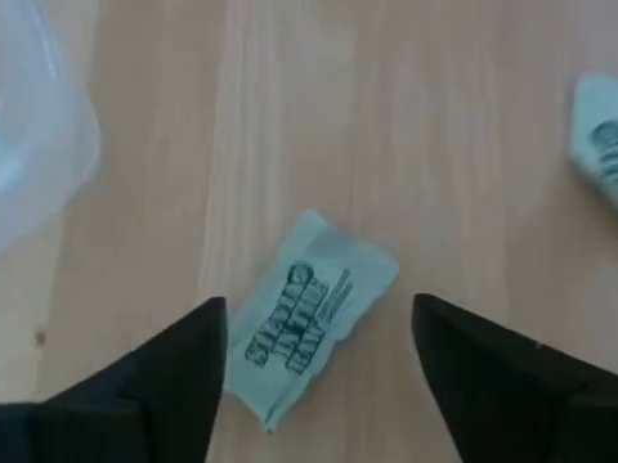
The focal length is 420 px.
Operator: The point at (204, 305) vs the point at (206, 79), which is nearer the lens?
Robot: The point at (204, 305).
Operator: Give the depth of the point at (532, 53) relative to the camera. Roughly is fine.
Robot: 145 mm.
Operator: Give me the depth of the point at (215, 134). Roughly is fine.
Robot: 136 mm.
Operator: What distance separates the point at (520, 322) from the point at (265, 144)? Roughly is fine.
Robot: 94 mm.
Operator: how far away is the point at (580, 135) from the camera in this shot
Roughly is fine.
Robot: 138 mm.
